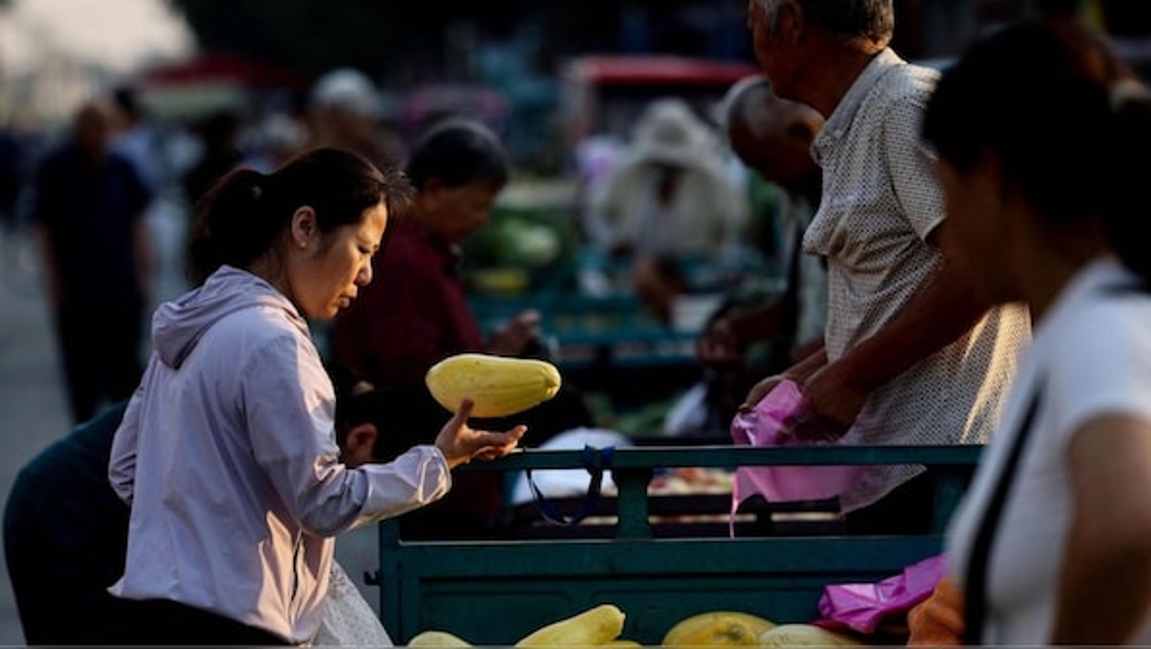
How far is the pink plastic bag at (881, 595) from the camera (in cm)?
759.3
